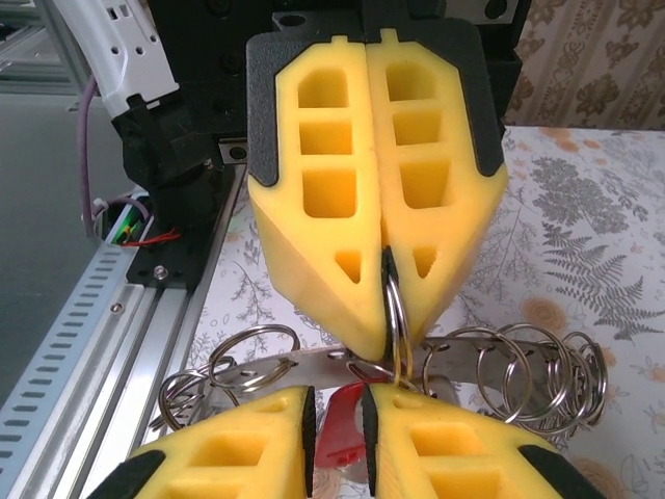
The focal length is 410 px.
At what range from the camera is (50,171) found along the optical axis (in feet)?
1.72

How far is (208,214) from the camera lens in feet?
1.44

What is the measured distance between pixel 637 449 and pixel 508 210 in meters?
0.27

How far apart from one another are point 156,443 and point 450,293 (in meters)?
0.06

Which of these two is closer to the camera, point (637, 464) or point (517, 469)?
point (517, 469)

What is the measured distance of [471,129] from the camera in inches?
3.22

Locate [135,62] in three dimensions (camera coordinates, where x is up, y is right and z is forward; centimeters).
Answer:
(15.1, -16.2, 32.5)

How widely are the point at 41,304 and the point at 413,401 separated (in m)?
0.42

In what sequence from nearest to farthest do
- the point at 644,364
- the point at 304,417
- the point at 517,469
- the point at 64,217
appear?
the point at 517,469 < the point at 304,417 < the point at 644,364 < the point at 64,217

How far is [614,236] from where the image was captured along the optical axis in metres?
0.46

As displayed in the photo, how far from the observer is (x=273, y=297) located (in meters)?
0.39

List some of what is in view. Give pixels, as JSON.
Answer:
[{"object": "flat metal strip", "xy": [312, 361]}, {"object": "keyring", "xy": [394, 307]}]

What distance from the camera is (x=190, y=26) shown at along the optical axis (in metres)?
0.10

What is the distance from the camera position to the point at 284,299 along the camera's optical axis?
0.39 metres

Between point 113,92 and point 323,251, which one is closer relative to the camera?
point 323,251

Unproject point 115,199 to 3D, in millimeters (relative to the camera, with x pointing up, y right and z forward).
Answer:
(60, -262, 480)

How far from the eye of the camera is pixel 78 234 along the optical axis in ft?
1.46

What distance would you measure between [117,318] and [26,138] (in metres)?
0.39
